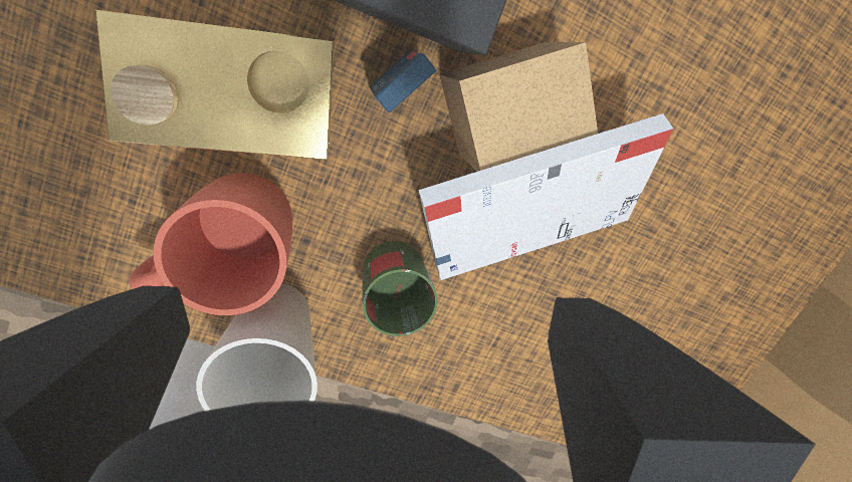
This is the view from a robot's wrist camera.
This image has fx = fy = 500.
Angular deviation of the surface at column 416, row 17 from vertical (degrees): 89
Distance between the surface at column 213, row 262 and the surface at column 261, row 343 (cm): 7.6
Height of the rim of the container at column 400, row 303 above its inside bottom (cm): 5.0
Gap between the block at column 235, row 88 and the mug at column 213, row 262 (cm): 2.2
